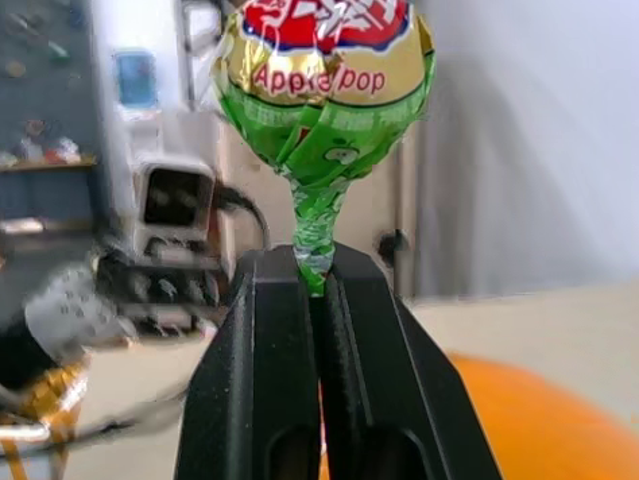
Which is closer to the camera if you compare point 398,66 and point 161,329?
A. point 398,66
B. point 161,329
=> A.
need distance point 398,66 to point 406,108
Answer in cm.
=> 0.6 cm
How far off is point 301,43 from whoever took this picture?
A. 7.3 cm
B. 4.4 cm
C. 19.6 cm
D. 11.9 cm
=> A.
